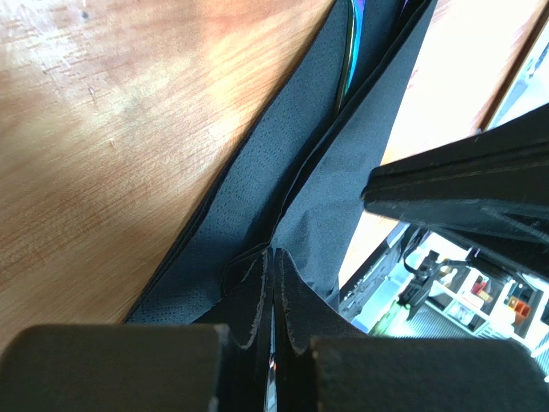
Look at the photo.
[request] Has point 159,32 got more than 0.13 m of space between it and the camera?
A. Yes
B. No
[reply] B. No
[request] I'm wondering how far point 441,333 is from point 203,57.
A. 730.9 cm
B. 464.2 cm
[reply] B. 464.2 cm
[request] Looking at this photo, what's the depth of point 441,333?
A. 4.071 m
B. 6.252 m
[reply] A. 4.071 m
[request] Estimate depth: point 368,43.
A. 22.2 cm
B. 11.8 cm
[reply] B. 11.8 cm
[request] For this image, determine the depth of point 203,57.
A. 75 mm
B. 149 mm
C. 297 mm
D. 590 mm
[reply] A. 75 mm
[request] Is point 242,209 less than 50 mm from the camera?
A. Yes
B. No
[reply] B. No
